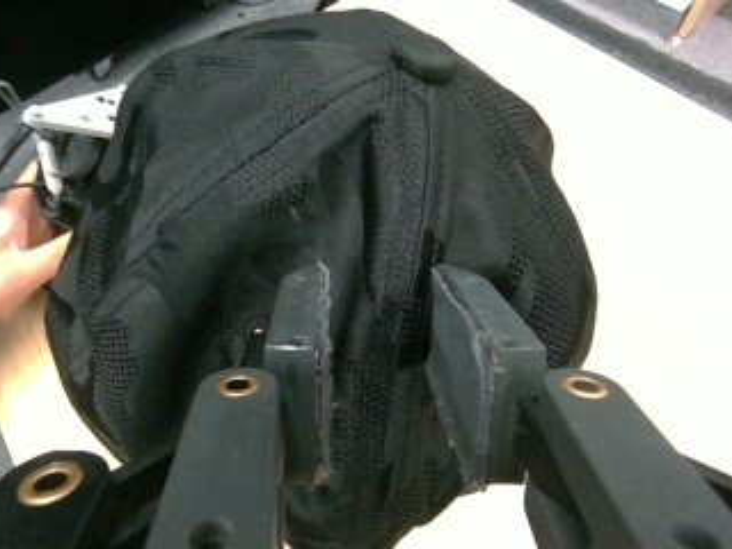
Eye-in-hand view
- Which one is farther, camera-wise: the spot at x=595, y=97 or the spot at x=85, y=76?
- the spot at x=85, y=76
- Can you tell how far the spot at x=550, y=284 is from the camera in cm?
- 13 cm
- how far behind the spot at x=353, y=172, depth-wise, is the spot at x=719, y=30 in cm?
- 126 cm
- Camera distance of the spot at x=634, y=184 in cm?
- 41 cm
